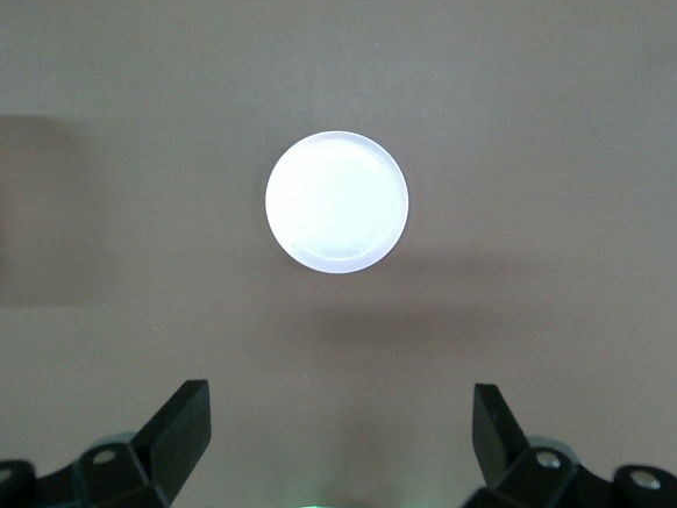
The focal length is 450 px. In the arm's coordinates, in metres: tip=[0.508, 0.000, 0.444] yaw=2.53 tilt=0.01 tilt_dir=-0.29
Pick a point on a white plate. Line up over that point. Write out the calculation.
White plate: pixel (339, 201)
Spot straight below the gripper: (368, 236)
Error right in the picture ≈ -0.039 m
Error up in the picture ≈ 0.046 m
Picture right, in the arm's axes = (cos(yaw), sin(yaw)) = (cos(2.53), sin(2.53)) = (-0.819, 0.574)
Picture up, in the arm's axes = (-sin(yaw), cos(yaw)) = (-0.574, -0.819)
Move = error right · picture right + error up · picture up = -0.039 · (-0.819, 0.574) + 0.046 · (-0.574, -0.819) = (0.006, -0.060) m
New position = tip + move = (0.508, 0.000) + (0.006, -0.060) = (0.514, -0.060) m
Distance to move = √(0.006² + (-0.060)²) = 0.060 m
Already lined up (within 0.02 m)? 0.060 ≥ 0.02, so no
